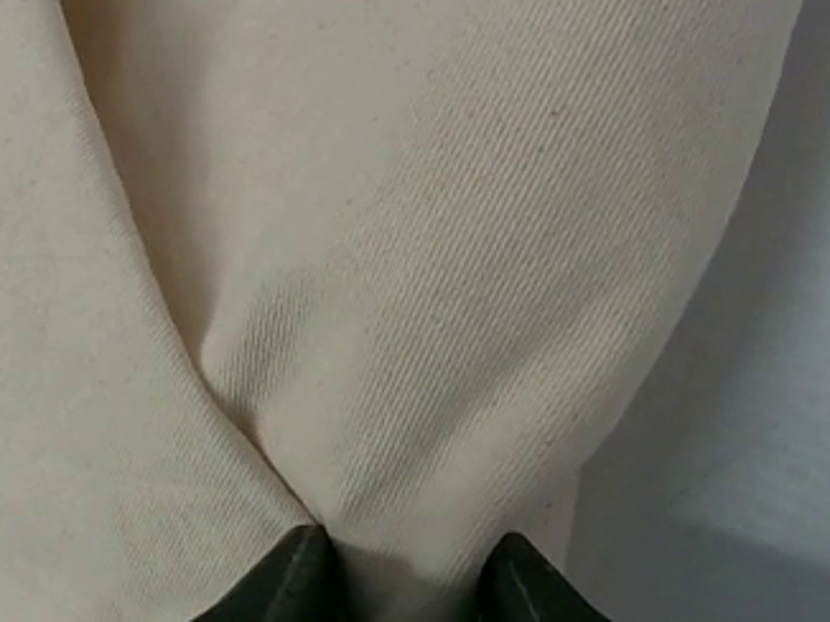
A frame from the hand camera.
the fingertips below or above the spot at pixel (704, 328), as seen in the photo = below
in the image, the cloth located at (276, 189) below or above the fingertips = above
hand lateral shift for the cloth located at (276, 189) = 1.8 cm to the left
